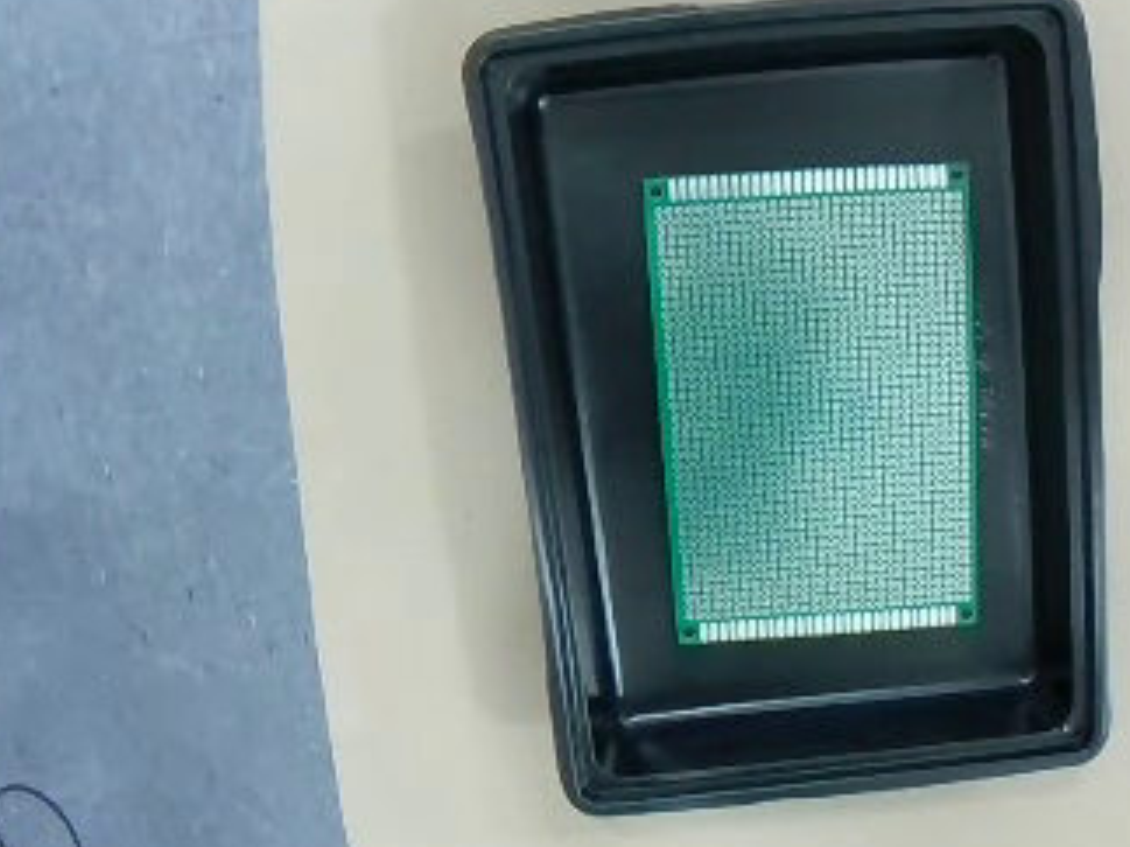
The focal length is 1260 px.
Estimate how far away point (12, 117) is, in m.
1.104
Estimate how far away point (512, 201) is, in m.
0.269
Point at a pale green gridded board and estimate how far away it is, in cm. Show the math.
Position in the image: (820, 411)
Edge pixels: (805, 168), (831, 633)
Size in the image = √((831 − 805)² + (633 − 168)²) = 466 px
Actual size ≈ 11.9 cm
Distance = focal length × actual size ÷ size in the image = 1260 × 11.9 ÷ 466 = 32.2 cm
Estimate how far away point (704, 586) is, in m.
0.326
